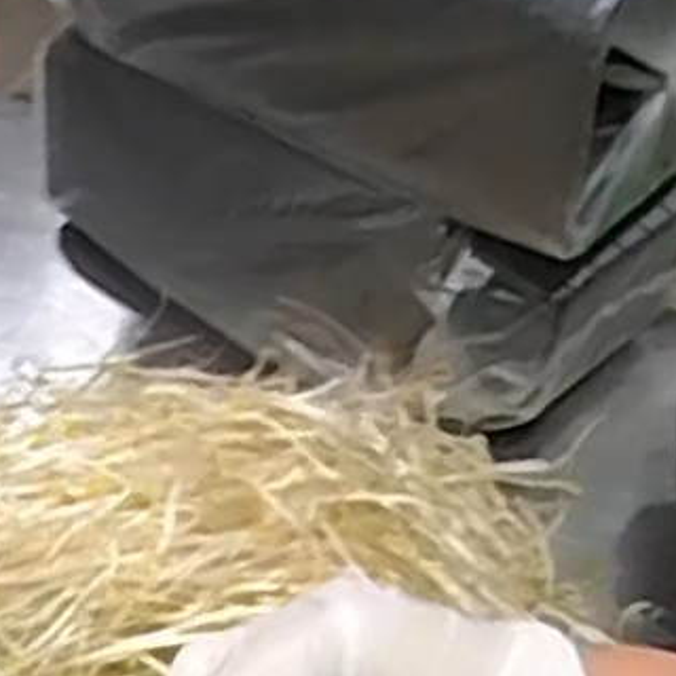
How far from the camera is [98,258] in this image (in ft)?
2.752

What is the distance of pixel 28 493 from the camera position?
633mm

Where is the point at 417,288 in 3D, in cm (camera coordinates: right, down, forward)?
(3.6, -2.3, 69.0)

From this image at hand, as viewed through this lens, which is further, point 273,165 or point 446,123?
point 273,165

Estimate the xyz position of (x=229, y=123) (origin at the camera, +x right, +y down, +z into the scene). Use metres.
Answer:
(-0.054, -0.105, 0.742)

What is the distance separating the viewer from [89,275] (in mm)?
834

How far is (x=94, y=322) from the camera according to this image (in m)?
0.808

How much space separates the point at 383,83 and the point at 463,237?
7.7 centimetres

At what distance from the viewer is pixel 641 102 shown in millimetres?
680

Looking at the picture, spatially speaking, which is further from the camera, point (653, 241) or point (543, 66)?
point (653, 241)

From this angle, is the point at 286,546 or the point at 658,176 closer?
the point at 286,546

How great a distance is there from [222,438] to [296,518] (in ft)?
0.280

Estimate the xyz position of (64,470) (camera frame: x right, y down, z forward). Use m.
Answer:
(-0.118, 0.057, 0.642)

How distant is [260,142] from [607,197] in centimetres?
17.6

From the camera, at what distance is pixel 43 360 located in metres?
0.776

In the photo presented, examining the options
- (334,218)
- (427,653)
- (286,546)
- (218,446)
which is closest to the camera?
(427,653)

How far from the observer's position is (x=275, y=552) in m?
0.579

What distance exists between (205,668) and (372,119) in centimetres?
38.1

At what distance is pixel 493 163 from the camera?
0.650 m

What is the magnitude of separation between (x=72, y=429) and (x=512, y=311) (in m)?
0.210

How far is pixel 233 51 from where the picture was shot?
0.707 m

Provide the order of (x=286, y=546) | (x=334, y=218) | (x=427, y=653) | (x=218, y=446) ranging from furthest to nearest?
(x=334, y=218) → (x=218, y=446) → (x=286, y=546) → (x=427, y=653)

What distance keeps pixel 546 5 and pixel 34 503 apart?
0.952 feet
